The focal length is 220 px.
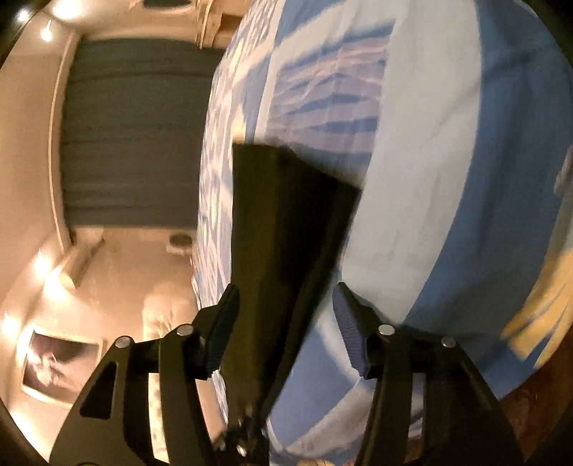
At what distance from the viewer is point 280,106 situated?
0.673ft

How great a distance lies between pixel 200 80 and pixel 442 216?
10.325 ft

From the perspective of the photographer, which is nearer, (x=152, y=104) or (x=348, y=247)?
(x=348, y=247)

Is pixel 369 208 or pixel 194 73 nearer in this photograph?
pixel 369 208

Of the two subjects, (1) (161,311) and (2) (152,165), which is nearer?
(1) (161,311)

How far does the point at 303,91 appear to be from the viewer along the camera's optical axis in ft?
0.54

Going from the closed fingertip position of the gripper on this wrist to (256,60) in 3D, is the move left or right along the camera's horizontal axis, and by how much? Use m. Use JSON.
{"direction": "left", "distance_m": 0.053}

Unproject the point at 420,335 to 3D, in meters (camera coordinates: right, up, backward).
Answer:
(0.054, -0.042, -0.070)

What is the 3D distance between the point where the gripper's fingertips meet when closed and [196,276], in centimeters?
198.0

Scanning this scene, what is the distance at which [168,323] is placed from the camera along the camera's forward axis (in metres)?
1.59

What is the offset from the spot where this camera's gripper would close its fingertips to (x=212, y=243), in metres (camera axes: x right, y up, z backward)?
(-0.254, -0.006, -0.591)

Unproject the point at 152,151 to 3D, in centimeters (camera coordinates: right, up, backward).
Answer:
(-181.5, 107.1, -244.0)

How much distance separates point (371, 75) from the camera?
3.75 inches

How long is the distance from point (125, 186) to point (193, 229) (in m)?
1.26

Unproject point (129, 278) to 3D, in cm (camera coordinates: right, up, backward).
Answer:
(-201.2, -60.9, -225.9)

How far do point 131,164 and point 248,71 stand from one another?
298.6 cm

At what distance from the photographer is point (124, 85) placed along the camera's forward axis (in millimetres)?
1834

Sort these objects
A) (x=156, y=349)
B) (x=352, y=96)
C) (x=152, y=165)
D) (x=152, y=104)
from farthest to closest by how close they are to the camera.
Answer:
1. (x=152, y=165)
2. (x=152, y=104)
3. (x=352, y=96)
4. (x=156, y=349)

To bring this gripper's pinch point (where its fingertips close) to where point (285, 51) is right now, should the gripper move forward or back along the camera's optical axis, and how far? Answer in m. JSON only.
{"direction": "forward", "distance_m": 0.065}

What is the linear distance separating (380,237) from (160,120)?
313.8cm

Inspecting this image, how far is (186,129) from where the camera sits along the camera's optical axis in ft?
8.17

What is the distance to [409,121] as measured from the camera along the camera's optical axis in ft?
0.26

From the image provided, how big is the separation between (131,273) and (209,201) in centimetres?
242.1

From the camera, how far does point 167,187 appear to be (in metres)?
2.75

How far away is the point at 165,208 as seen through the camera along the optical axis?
2.88 metres

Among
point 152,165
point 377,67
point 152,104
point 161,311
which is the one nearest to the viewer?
point 377,67

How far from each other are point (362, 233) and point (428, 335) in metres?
0.06
